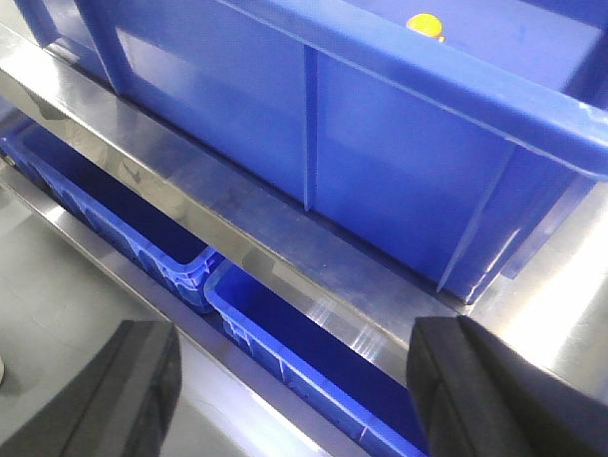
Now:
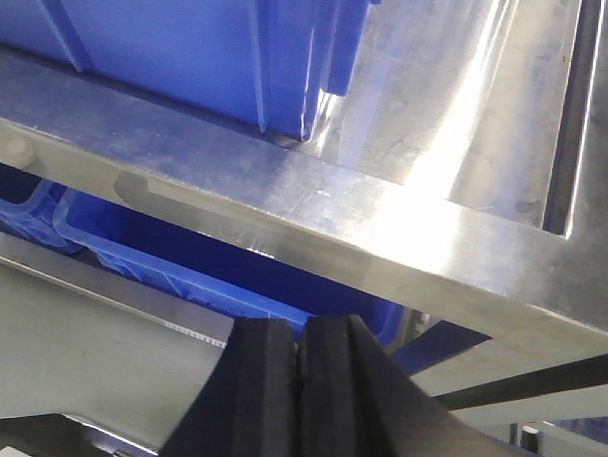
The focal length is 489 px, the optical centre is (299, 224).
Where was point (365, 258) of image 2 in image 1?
hidden
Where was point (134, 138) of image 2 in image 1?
[338, 272]
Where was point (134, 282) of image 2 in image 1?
[245, 355]
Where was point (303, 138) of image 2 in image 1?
[467, 302]
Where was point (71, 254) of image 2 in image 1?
[202, 315]
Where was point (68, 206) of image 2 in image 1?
[220, 276]
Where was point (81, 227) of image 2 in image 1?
[225, 297]
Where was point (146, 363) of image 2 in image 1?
[223, 431]
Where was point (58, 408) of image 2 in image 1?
hidden
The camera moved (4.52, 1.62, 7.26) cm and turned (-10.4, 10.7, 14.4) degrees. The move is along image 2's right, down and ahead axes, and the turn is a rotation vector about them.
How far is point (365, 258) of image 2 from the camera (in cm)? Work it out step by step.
Same point in image 1: hidden, so can't triangulate
Estimated depth ~ 22.2 cm
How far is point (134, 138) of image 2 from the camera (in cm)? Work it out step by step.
Same point in image 1: (338, 272)
Lens distortion: small
With the camera's turn undone = (338, 272) rotated by (10.4, -10.7, -14.4) degrees = (247, 184)
Shift in x = 247 - 134 = 113 px
Pixels from centre = 247 - 299 = -52 px
Depth = (focal length * move right - pixels from centre * move ahead) / shift = (489 * 4.52 - (-52) * 7.26) / 113 = (2210.28 - (-377.52)) / 113 = 2587.8 / 113 = 22.9 cm
